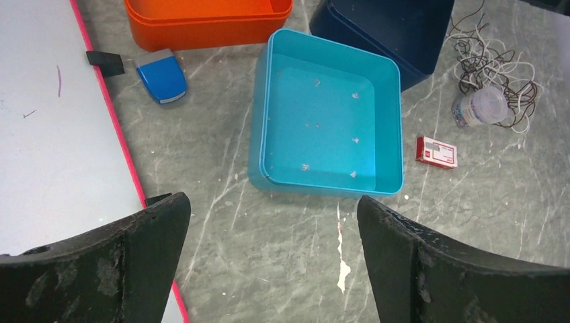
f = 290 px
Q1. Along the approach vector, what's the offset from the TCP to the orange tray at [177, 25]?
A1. About 22cm along the axis.

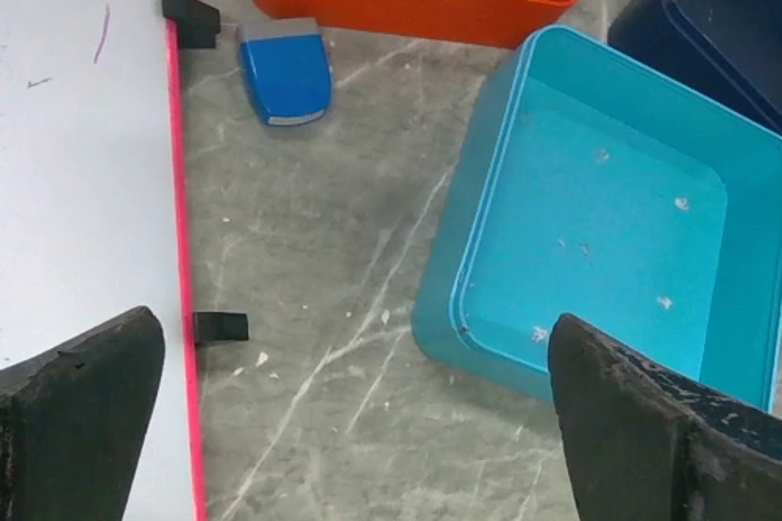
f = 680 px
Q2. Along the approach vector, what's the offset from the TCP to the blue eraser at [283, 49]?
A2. About 21cm along the axis.

